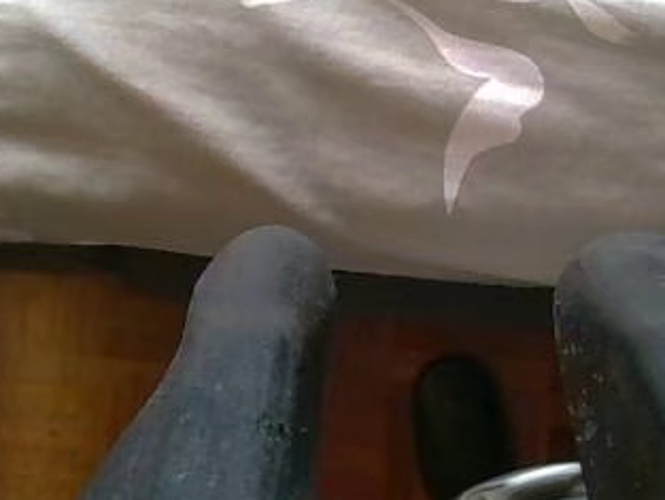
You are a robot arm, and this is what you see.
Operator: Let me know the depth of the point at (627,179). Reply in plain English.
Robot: About 0.207 metres.
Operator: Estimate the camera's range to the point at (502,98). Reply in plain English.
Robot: It's 0.203 metres away.
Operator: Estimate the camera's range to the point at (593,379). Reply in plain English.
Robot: It's about 0.086 metres away.
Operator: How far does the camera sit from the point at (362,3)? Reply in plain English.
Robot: Looks like 0.200 metres.
